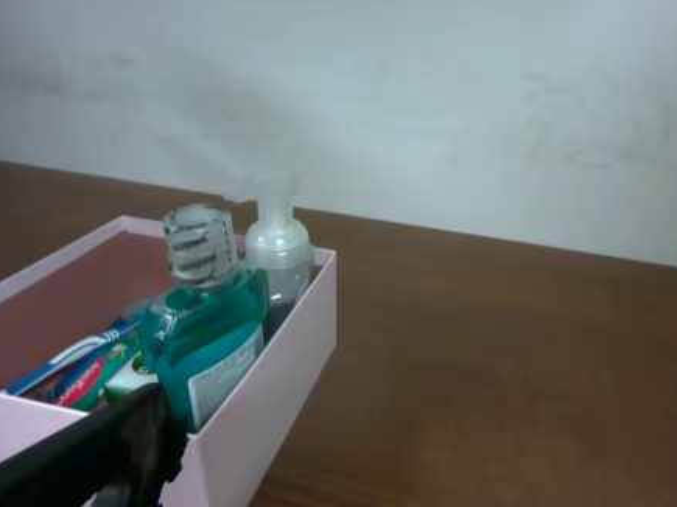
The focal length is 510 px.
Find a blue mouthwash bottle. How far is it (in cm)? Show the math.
Pixel: (199, 321)
Endpoints: (148, 306), (262, 332)
Size in pixels = sqrt((262 - 148)^2 + (332 - 306)^2) = 117 px
Real size ≈ 6.4 cm
Distance = focal length * real size / size in pixels = 510 * 6.4 / 117 = 27.9 cm
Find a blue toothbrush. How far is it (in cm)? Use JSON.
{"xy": [94, 342], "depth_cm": 38.4}
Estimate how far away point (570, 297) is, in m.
0.54
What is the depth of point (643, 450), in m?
0.36
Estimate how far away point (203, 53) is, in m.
0.64
